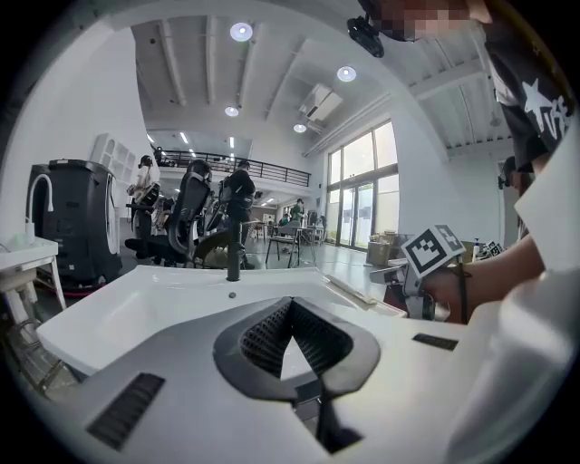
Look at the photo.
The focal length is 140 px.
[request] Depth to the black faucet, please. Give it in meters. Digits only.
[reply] 0.40
